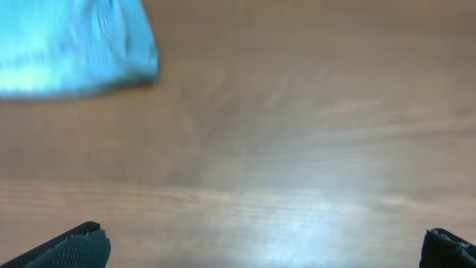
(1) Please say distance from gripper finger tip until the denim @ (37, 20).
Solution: 17 inches, roughly.
